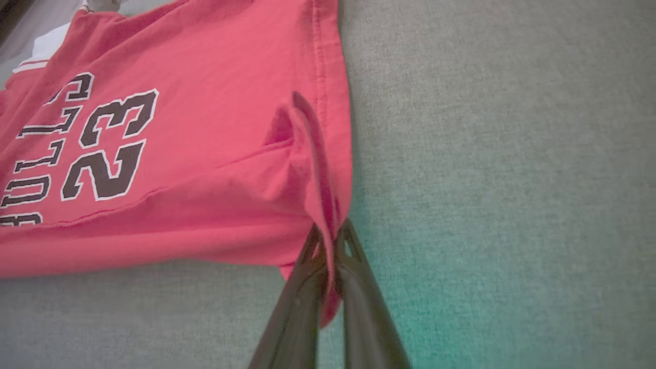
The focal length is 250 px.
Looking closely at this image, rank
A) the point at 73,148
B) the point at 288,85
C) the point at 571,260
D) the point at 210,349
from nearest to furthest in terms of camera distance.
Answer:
the point at 571,260 → the point at 210,349 → the point at 288,85 → the point at 73,148

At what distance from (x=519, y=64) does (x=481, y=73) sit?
2.2 centimetres

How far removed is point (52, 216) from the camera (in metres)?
0.172

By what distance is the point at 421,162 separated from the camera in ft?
0.436

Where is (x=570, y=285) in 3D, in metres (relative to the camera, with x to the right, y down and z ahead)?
(0.105, 0.035, 0.106)

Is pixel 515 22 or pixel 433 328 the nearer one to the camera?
pixel 433 328

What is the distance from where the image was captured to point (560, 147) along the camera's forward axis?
122mm

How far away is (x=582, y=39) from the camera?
5.40 inches

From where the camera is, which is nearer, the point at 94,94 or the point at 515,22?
the point at 515,22

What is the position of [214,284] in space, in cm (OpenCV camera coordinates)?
(-6.3, 4.4, 13.9)

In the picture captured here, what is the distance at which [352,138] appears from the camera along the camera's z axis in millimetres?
144

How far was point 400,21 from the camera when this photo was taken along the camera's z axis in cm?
16.5

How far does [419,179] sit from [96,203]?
0.208m

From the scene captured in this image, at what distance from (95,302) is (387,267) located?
18.2 cm

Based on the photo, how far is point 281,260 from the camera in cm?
13.0

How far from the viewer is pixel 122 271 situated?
0.505 ft

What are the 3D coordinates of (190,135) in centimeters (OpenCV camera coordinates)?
(-9.0, -4.6, 16.4)

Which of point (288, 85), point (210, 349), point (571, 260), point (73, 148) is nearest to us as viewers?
point (571, 260)

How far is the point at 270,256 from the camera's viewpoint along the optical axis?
0.433 ft

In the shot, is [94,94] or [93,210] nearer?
[93,210]

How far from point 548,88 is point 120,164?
0.269 m

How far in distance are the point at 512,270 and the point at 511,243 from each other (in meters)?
0.012

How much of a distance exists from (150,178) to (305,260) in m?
0.135
